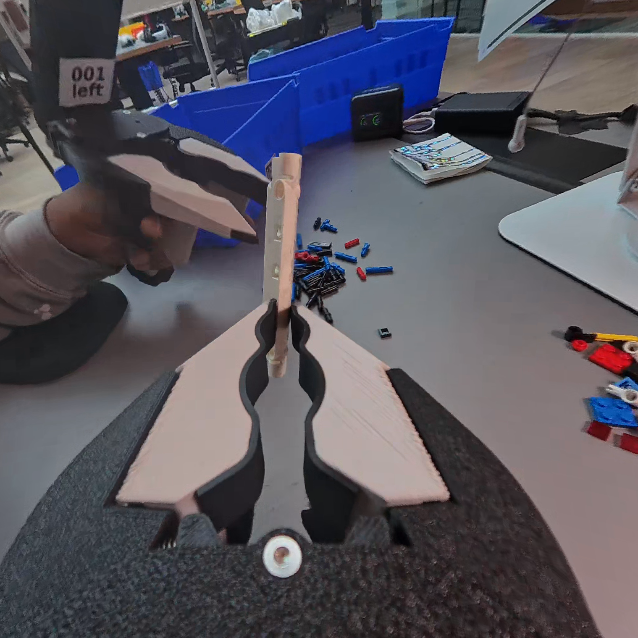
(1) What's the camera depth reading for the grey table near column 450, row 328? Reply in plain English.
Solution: Estimated at 10.2 in.
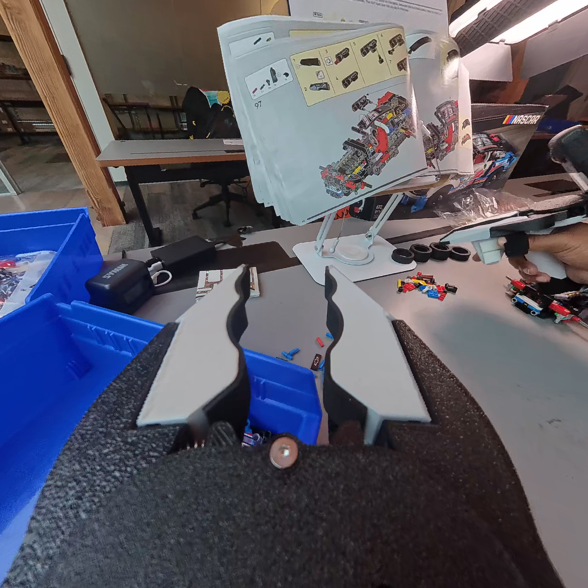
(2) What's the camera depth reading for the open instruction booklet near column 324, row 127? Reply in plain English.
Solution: Estimated at 12.3 in.
